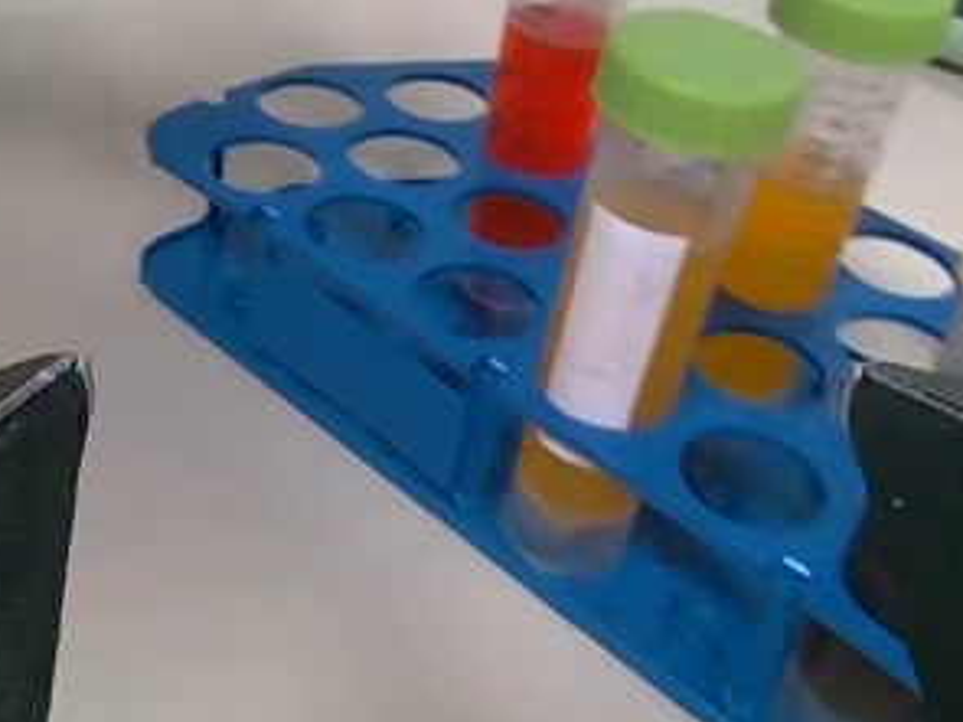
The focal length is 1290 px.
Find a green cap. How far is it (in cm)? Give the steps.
Position in the image: (703, 83)
Edge pixels: (606, 58), (795, 112)
Size in pixels = √((795 - 606)² + (112 - 58)²) = 197 px
Physical size ≈ 3.3 cm
Depth = focal length · physical size / size in pixels = 1290 · 3.3 / 197 = 21.6 cm
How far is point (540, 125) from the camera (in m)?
0.33
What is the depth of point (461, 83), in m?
0.37
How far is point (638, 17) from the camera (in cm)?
23.2
